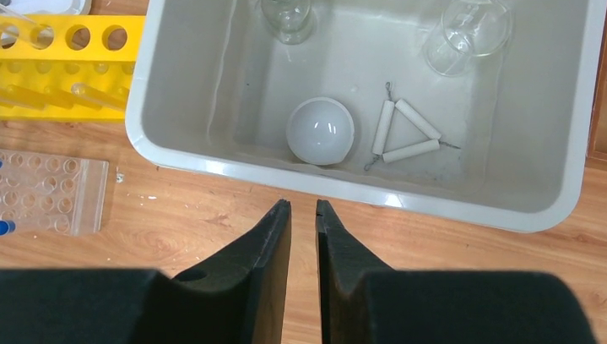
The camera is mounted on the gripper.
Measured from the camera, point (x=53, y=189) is 15 inches away.
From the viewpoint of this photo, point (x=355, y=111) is 14 inches away.
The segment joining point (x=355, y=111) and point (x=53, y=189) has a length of 12 inches.
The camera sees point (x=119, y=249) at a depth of 15 inches.
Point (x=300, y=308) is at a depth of 15 inches.
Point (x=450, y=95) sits 14 inches from the camera.
